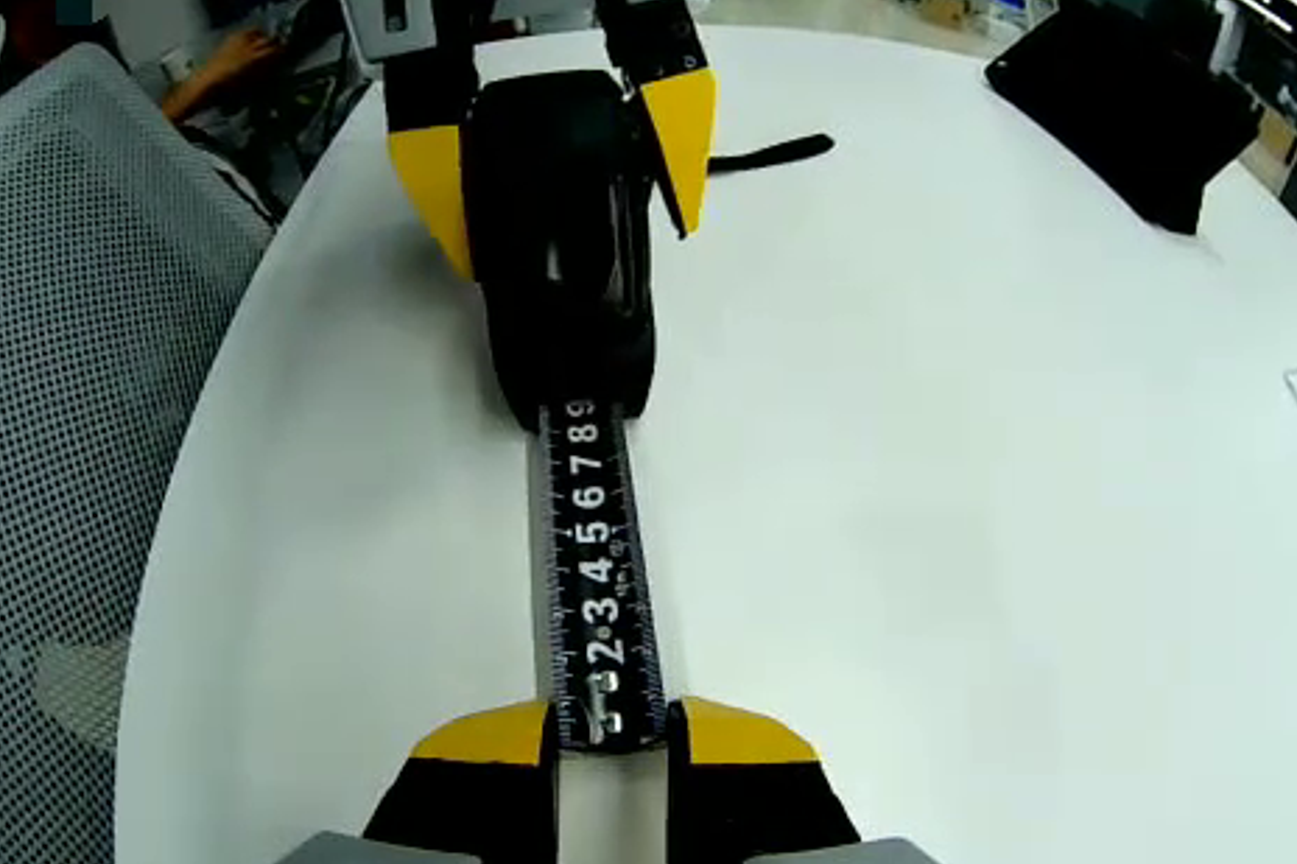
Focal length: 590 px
[request] I'm curious how wide the black tape measure is.
[reply] Approximately 0.9 inches
[request] What depth would a depth sensor at the camera report for the black tape measure?
[reply] Approximately 5.2 inches
